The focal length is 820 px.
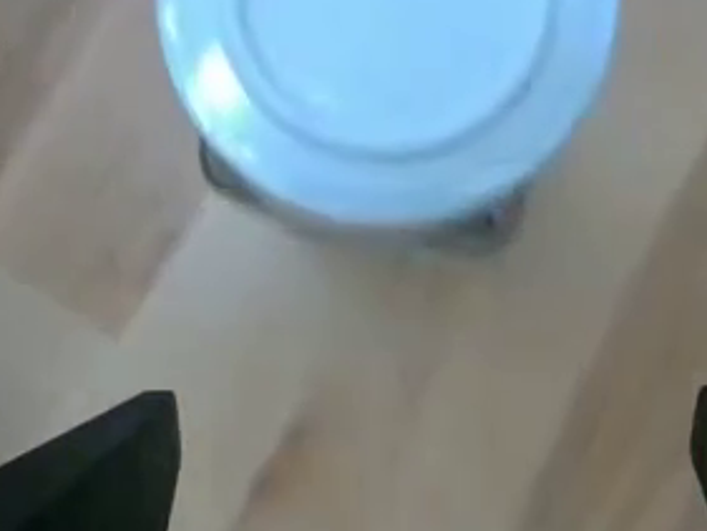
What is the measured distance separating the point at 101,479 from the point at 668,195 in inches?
5.86

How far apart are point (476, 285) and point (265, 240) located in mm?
50

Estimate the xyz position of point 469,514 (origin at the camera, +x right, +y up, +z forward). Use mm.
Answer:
(27, -58, 186)

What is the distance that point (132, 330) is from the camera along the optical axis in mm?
191

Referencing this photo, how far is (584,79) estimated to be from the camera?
0.083m

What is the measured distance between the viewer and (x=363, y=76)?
0.083m

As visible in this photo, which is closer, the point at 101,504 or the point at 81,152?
the point at 101,504

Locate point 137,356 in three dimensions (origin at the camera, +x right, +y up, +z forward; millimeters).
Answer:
(-50, -21, 191)

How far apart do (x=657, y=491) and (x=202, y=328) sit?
11.2cm

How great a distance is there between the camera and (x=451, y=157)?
82 millimetres

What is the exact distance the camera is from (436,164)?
82 mm

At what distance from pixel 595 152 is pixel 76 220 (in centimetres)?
12.2

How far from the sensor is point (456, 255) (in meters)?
0.189

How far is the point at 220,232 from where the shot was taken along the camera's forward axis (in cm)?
19.1

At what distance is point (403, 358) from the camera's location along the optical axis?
18.8 centimetres

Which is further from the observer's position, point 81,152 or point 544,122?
point 81,152

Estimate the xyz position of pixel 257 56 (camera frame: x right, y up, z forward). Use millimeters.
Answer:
(-10, 21, 84)

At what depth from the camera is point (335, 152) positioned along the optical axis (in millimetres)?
83

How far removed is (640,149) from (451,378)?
0.069m

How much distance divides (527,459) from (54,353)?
113 mm

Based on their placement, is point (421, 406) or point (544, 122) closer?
point (544, 122)
